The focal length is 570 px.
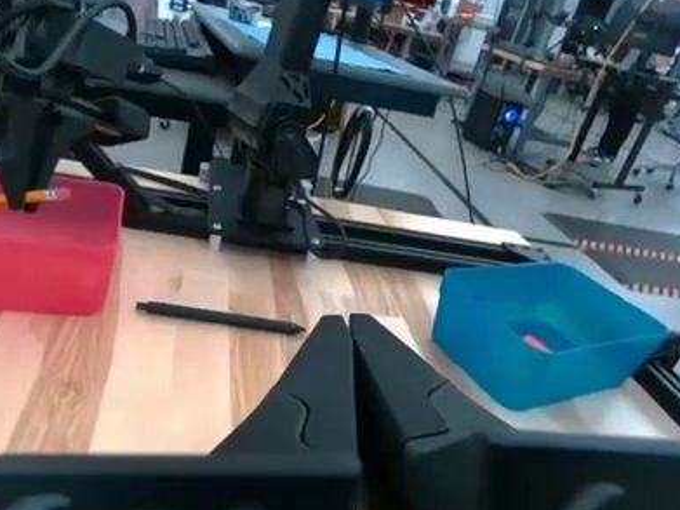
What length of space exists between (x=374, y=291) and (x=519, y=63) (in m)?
4.491

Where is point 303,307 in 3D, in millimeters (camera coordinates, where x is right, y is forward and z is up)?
(-37, 538, -49)

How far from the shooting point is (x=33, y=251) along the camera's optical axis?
1.271ft

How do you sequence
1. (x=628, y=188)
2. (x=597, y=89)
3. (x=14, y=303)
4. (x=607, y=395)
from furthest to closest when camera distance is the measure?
(x=628, y=188) > (x=597, y=89) > (x=607, y=395) > (x=14, y=303)

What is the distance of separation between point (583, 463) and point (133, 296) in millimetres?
480

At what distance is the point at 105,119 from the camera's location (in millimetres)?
421

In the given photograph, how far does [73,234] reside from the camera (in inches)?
19.79

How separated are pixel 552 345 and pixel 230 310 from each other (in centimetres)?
32.9

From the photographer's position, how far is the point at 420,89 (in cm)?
105.9

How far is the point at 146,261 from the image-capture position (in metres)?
0.532

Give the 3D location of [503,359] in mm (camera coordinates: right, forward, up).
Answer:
(129, 472, -84)

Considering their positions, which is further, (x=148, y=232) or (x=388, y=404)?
(x=148, y=232)

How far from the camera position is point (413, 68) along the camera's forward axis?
1159mm

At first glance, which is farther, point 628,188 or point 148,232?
point 628,188

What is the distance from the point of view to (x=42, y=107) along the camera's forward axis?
365 mm

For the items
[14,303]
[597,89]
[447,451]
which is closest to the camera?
[447,451]

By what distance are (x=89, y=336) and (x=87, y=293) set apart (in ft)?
0.112

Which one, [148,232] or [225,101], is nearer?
[148,232]

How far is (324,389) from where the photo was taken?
0.074 metres

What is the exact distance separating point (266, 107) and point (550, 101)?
16.063 ft

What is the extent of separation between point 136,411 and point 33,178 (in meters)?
0.180

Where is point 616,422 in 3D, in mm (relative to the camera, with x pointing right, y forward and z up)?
(234, 513, -143)

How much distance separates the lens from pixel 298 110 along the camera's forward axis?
559 millimetres
